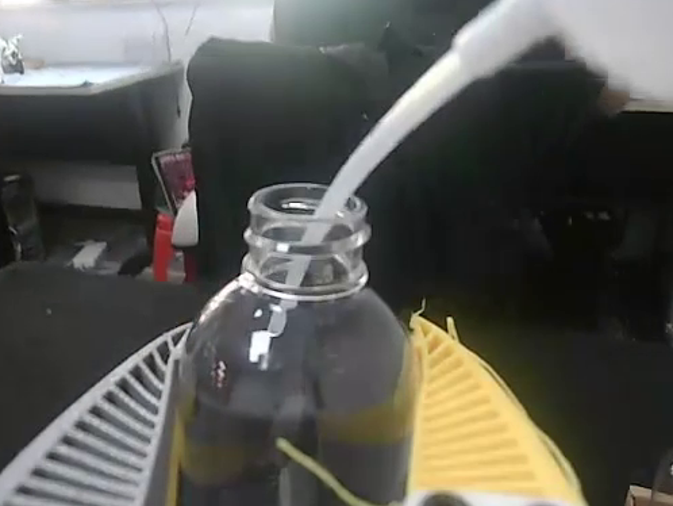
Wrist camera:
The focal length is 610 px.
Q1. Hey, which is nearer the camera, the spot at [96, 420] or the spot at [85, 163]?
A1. spot at [96, 420]

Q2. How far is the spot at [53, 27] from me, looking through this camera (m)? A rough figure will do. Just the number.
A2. 2.6

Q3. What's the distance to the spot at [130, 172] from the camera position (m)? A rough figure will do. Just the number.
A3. 2.5

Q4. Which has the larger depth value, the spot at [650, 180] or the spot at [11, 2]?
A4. spot at [11, 2]

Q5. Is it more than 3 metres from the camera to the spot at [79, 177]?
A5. No.

